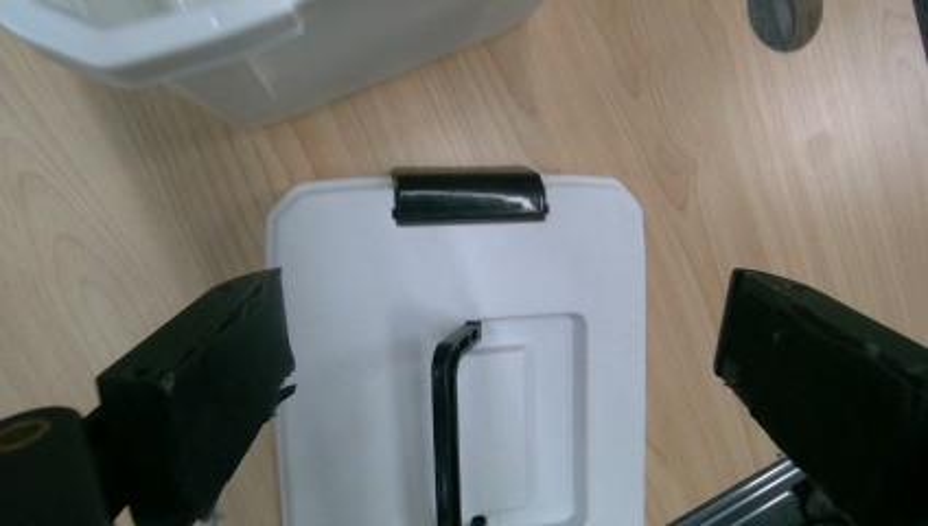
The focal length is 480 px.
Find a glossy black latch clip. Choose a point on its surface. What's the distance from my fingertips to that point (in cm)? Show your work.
Where the fingertips would meet: at (500, 290), depth ≈ 11.2 cm
Glossy black latch clip: at (471, 196), depth ≈ 21.0 cm
Forward = object depth - fingertip depth = 21.0 - 11.2 = 9.8 cm
Right of the fingertips ≈ -0.5 cm
Down from the fingertips ≈ -3.6 cm
Distance = √(forward² + right² + down²) = √(9.8² + (-0.5)² + (-3.6)²) = 10.5 cm
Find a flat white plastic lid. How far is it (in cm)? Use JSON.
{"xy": [362, 272], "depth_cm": 21.6}
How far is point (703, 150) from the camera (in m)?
0.262
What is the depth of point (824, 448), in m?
0.069
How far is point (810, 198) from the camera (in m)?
0.278
